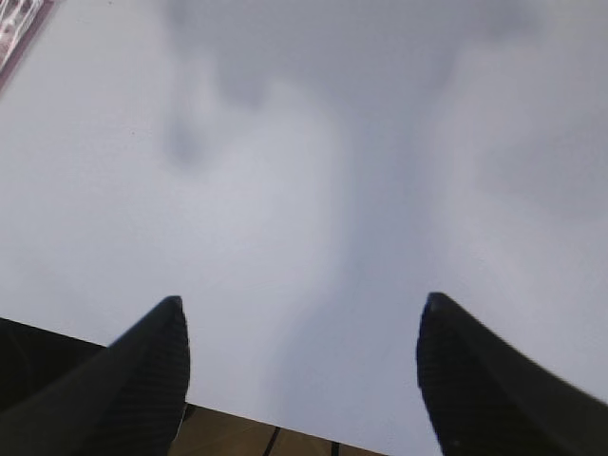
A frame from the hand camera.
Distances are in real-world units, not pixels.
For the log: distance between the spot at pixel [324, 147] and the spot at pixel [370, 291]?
About 91 mm apart.
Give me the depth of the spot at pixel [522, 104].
It's 244 mm away.
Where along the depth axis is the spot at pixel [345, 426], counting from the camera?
Roughly 310 mm.
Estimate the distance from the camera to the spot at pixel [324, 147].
Around 247 mm.
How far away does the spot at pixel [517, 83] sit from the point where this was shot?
Looks like 240 mm.
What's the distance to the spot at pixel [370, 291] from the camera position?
277 mm from the camera.
